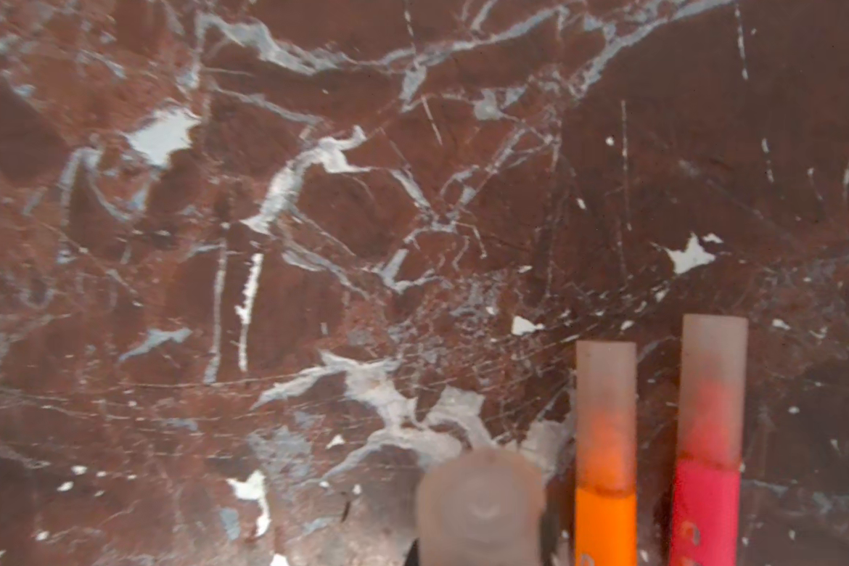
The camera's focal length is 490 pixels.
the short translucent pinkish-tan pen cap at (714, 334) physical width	1.5cm.
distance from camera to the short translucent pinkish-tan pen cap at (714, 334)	12.5cm.
